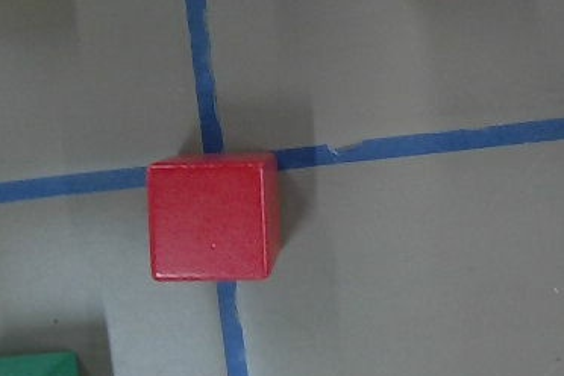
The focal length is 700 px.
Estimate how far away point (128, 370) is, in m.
0.342
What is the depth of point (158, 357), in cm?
34.1
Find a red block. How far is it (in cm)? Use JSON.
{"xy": [214, 203], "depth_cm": 28.5}
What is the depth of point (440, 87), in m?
0.326
